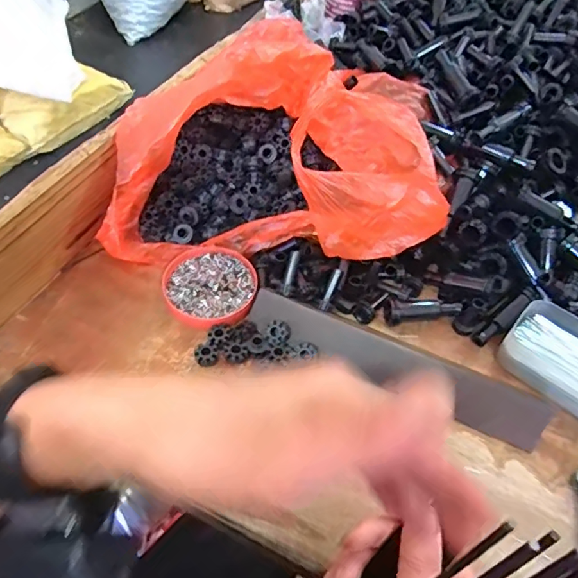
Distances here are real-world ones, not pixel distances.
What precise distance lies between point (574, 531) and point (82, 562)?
1.067ft

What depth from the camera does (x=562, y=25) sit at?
0.518 m

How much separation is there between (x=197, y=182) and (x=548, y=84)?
357mm

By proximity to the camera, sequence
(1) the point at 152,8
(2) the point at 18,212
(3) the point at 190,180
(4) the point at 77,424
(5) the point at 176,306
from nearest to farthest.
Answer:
(4) the point at 77,424
(2) the point at 18,212
(5) the point at 176,306
(3) the point at 190,180
(1) the point at 152,8

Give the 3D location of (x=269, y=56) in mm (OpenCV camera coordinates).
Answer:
(-16, -194, 421)

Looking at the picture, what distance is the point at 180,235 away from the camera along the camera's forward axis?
460 millimetres

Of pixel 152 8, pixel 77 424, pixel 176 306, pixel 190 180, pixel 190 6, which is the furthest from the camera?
pixel 190 6

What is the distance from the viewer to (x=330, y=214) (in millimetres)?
402

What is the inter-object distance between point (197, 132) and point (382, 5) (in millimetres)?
274

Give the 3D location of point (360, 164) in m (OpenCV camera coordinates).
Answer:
(0.062, -0.107, 0.435)

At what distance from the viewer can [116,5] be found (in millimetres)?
2171

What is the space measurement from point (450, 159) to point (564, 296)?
0.168m

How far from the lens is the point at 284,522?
1.093 feet

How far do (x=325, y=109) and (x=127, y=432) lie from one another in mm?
359

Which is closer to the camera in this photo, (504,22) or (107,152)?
(107,152)

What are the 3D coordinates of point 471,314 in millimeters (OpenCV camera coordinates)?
(155, 22, 430)

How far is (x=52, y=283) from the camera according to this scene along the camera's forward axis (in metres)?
0.445

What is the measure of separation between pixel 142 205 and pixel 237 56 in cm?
15.5

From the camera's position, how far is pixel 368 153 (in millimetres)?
437

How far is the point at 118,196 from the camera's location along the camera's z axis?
1.437ft

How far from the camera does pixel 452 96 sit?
0.508 metres

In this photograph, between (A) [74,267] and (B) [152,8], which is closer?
(A) [74,267]

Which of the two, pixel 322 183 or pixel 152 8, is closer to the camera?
pixel 322 183
